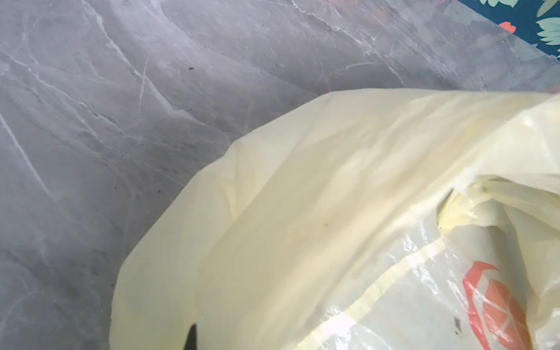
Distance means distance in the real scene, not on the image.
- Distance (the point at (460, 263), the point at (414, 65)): 17.8 cm
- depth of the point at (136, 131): 15.9 cm
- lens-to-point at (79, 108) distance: 14.6 cm
